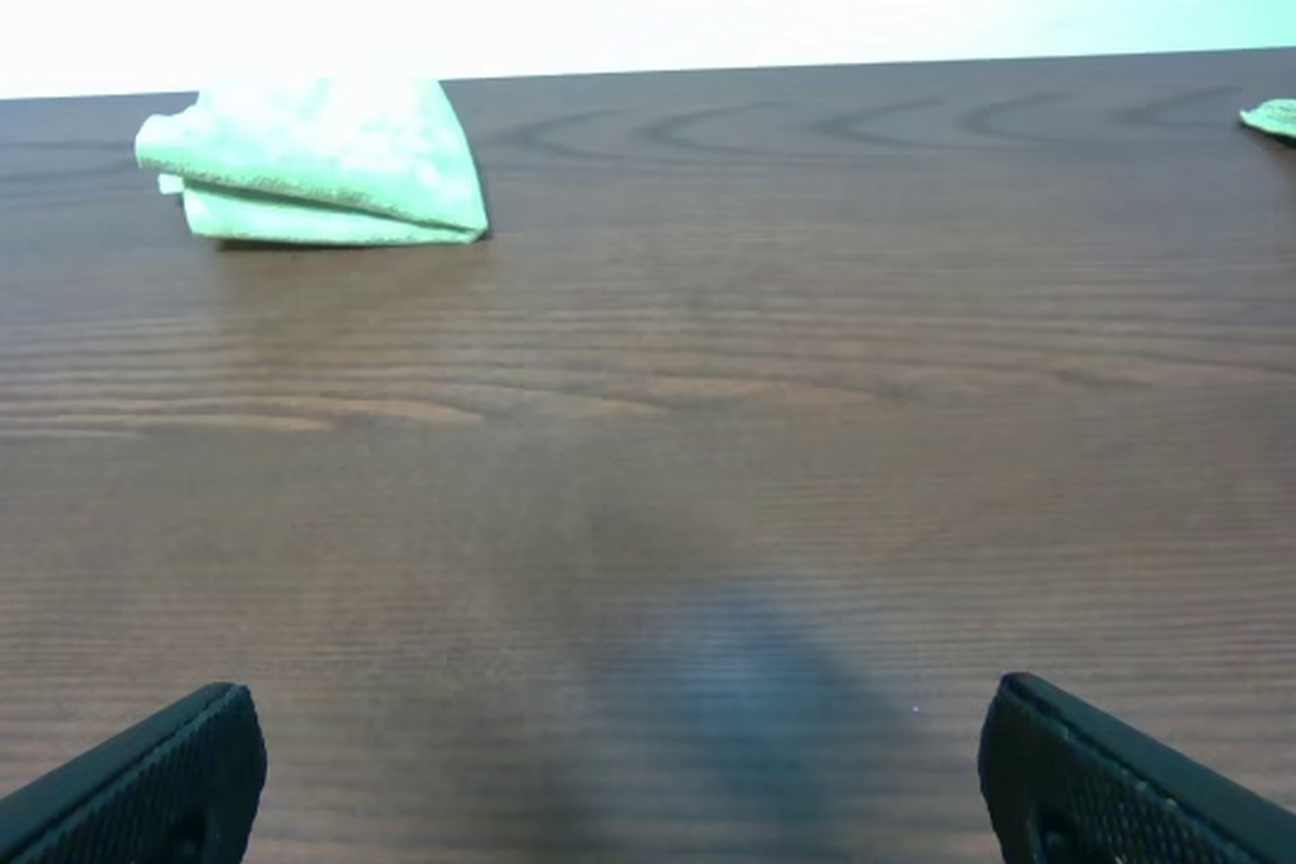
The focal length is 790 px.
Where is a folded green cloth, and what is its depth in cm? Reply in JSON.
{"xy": [324, 161], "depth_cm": 37.8}
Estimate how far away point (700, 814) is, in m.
0.21
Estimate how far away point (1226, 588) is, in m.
0.26
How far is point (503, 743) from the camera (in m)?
0.23
